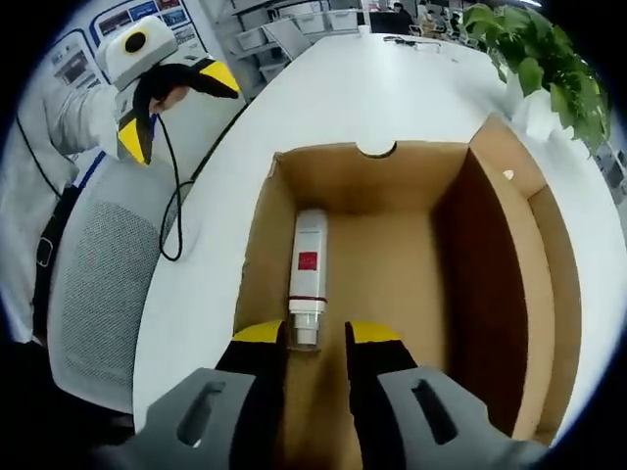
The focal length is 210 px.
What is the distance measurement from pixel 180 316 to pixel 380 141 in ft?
1.126

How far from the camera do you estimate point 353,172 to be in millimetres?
151

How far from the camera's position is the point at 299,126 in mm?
312

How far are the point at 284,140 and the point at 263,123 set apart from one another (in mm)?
92

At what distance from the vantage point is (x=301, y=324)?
5.57 inches

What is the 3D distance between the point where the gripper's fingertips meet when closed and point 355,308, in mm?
41

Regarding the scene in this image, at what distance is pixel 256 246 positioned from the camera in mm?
116

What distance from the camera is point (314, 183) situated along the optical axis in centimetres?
16.6

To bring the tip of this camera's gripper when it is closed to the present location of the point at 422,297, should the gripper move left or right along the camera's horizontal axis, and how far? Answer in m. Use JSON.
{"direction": "right", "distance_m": 0.081}

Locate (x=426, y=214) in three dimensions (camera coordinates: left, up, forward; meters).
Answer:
(-0.112, 0.017, 0.185)

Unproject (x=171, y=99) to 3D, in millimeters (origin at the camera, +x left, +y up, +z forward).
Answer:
(157, 145, 150)

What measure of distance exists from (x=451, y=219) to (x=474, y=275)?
60 mm

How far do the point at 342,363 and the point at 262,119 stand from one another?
1.347 feet

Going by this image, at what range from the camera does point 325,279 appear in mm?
157

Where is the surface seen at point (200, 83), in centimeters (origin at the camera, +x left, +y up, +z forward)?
(9.8, 12.7, 12.3)

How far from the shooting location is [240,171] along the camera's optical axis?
28.5 centimetres

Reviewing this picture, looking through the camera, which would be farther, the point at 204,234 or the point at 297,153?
the point at 204,234

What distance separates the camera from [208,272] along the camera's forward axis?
0.212 meters

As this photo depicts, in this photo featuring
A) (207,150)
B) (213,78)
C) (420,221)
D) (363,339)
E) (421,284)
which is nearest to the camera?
(363,339)

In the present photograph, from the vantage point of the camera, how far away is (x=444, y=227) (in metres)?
0.171

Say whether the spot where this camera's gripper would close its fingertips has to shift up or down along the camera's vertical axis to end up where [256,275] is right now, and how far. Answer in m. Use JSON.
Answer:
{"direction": "up", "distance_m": 0.030}

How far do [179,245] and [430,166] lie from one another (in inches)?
11.44

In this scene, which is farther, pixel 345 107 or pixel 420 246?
pixel 345 107

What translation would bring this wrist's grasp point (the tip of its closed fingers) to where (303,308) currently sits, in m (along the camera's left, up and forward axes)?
(0.020, -0.001, 0.016)

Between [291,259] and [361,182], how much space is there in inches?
3.35

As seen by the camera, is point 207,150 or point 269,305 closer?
point 269,305

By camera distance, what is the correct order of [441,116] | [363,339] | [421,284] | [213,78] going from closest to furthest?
[363,339] < [213,78] < [421,284] < [441,116]
